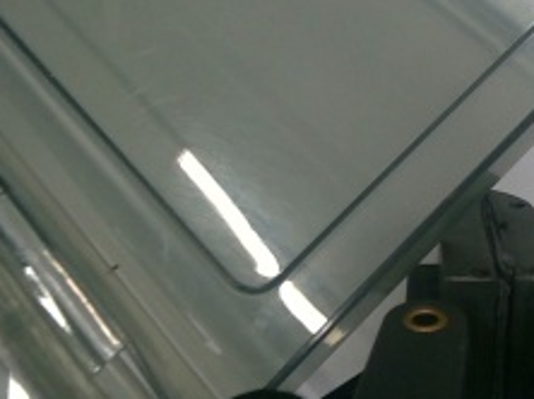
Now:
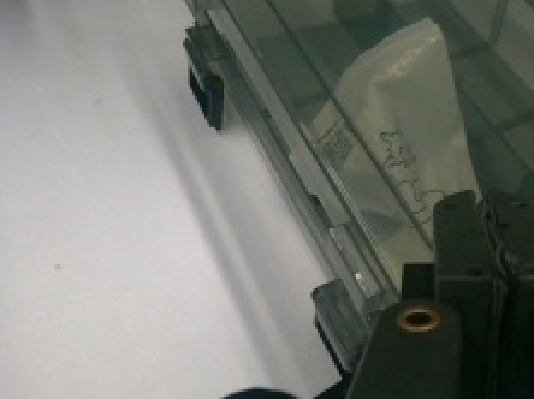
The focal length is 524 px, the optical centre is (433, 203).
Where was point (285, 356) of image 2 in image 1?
out of view
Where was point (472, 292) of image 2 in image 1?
on the gripper
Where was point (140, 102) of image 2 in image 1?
out of view
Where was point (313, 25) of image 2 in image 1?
out of view
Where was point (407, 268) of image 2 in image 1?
on the gripper
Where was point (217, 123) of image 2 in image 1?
out of view
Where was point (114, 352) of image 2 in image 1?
out of view
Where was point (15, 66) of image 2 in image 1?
out of view
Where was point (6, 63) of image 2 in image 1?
out of view
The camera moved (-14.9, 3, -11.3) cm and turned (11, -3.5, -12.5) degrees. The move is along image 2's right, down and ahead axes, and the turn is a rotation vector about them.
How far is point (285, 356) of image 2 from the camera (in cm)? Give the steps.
Match in image 1: out of view, so can't triangulate
Depth: about 15.9 cm
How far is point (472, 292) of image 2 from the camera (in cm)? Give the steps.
Match in image 1: it moves with the camera, so can't triangulate
Depth: about 7.8 cm
